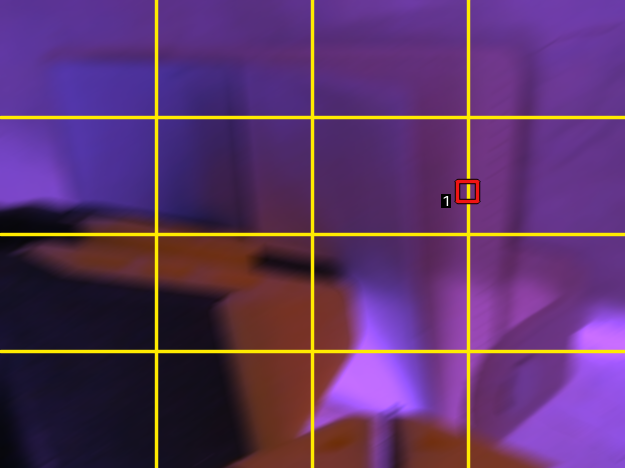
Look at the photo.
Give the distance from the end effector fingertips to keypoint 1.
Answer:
2.3 inches
